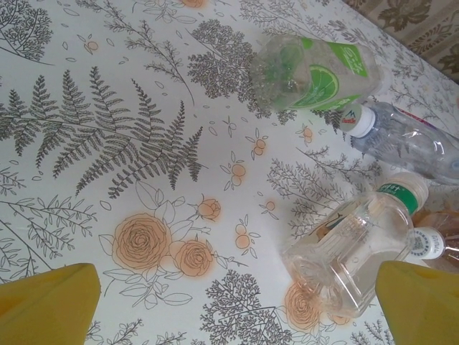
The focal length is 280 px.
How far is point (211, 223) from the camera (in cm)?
22.5
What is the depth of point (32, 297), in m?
0.068
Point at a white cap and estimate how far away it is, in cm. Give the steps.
Location: (357, 118)
Opposite edges: (342, 114), (372, 126)
Size in pixels = sqrt((372 - 342)^2 + (126 - 114)^2) = 32 px
Real size ≈ 3.3 cm
Distance from the camera = focal length * real size / size in pixels = 280 * 3.3 / 32 = 28.9 cm
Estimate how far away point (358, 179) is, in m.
0.307
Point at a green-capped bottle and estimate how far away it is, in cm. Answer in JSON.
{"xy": [297, 72], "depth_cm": 23.1}
